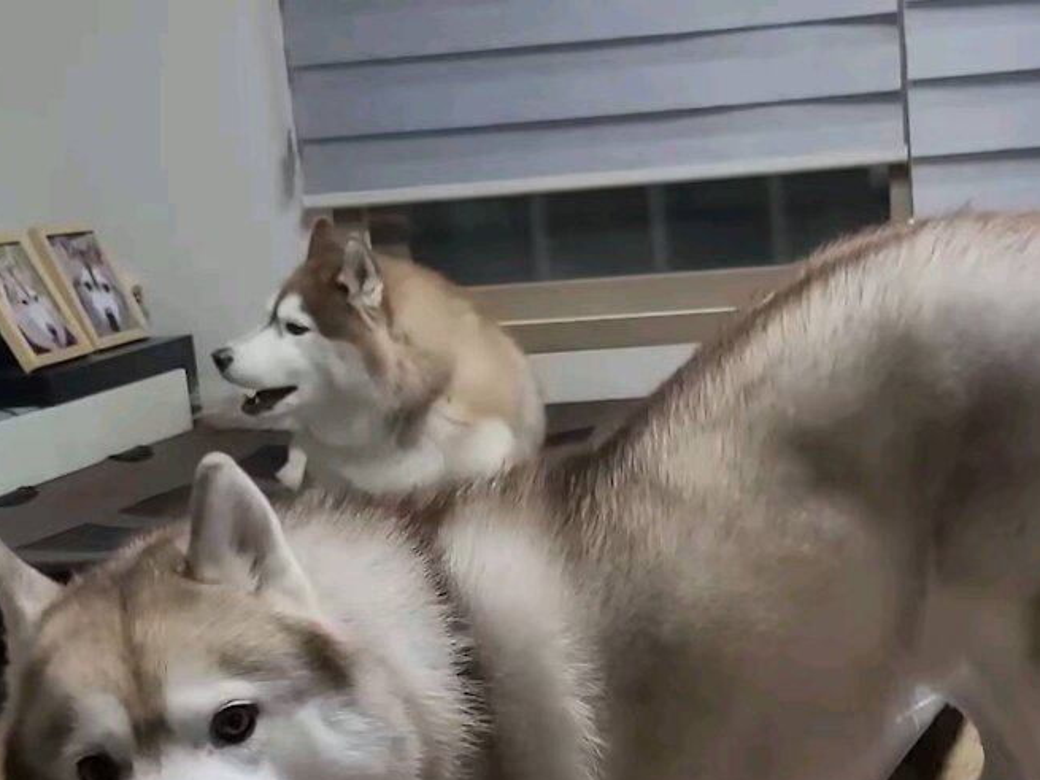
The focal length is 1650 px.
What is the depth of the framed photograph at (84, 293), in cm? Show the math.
Edge pixels: (55, 227), (124, 343)
Real size: about 32.9 cm
Size in the image = sqrt((124 - 55)^2 + (343 - 227)^2) = 135 px
Distance from the camera = focal length * real size / size in the image = 1650 * 32.9 / 135 = 402.1 cm
